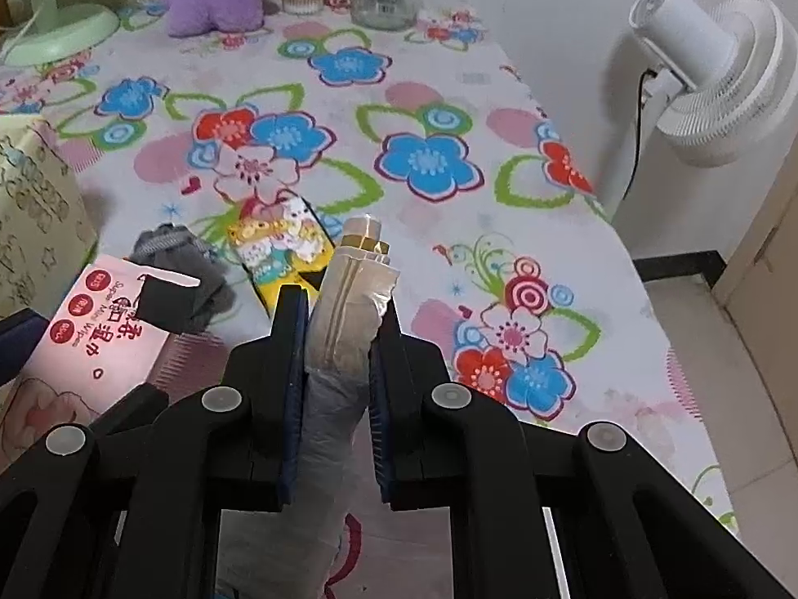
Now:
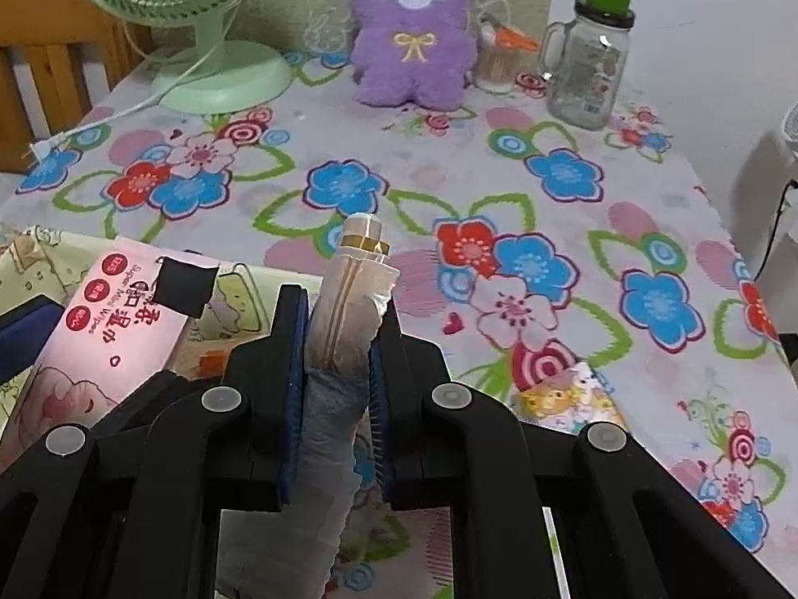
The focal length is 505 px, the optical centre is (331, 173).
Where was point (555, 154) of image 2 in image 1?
[343, 52]
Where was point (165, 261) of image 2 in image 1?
moved
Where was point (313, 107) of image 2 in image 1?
[127, 45]
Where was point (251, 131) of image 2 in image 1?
[70, 71]
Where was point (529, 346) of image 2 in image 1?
[263, 199]
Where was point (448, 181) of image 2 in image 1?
[225, 81]
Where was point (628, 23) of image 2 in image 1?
out of view
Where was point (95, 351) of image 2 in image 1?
moved
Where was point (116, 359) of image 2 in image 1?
moved
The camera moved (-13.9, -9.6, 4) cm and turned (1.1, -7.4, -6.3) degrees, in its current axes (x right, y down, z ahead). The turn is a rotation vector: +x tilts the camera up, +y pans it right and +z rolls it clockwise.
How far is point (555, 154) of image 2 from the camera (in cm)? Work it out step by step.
Match in image 1: (343, 52)
Lens distortion: too large to triangulate
Depth by eye ≈ 49.3 cm
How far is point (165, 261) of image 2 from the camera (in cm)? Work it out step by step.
Match in image 1: it moved, so can't triangulate
Depth by eye ≈ 14.7 cm
